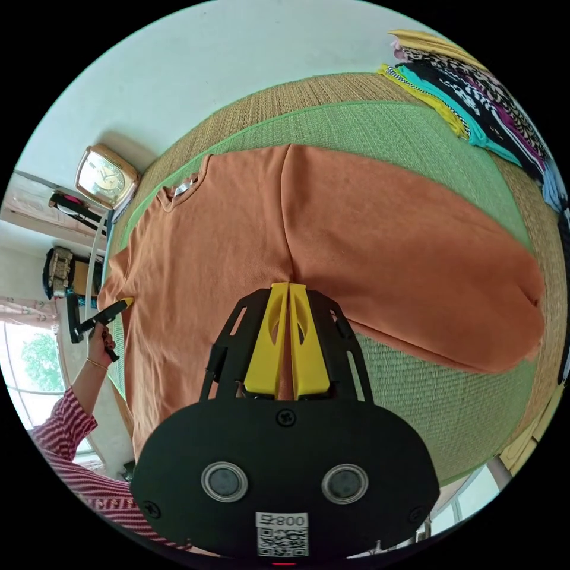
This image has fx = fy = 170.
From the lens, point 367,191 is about 6.7 in away.
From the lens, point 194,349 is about 8.9 in away.
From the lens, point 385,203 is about 6.4 in away.
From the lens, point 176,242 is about 10.9 in away.
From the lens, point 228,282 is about 8.3 in away.
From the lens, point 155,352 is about 10.4 in away.
